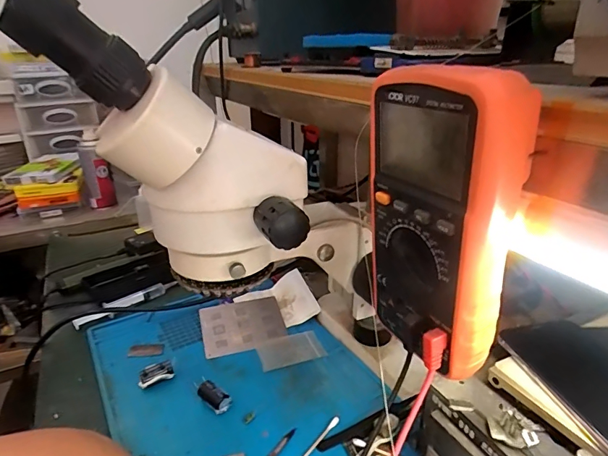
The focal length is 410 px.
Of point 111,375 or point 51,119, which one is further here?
point 51,119

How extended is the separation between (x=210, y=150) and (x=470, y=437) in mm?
266

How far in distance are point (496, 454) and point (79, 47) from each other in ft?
1.19

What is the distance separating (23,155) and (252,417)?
92.9cm

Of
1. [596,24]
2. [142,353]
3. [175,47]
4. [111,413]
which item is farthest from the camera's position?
[175,47]

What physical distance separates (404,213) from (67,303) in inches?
20.23

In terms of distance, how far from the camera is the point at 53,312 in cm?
55.4

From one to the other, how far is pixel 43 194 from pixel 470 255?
78.9 cm

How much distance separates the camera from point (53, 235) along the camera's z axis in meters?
0.74

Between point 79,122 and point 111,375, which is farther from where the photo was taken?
point 79,122

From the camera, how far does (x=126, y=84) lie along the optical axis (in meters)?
0.24

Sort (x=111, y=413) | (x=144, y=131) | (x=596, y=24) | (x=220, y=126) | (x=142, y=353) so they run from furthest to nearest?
(x=142, y=353)
(x=111, y=413)
(x=220, y=126)
(x=144, y=131)
(x=596, y=24)

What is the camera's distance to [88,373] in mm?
444

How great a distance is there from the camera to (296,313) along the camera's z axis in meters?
0.52

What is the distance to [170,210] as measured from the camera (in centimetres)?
28.9

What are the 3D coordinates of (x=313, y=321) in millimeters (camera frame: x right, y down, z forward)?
(11, 118, 519)

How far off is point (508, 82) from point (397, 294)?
5.99 inches

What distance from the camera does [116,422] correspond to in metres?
0.39

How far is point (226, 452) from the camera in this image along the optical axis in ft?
1.17

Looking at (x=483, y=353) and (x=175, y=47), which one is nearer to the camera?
(x=483, y=353)

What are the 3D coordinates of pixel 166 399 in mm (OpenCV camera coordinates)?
(-138, 171, 411)

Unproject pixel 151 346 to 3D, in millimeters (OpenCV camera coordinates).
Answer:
(-178, 138, 480)

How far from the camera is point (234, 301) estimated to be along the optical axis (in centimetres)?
54.6
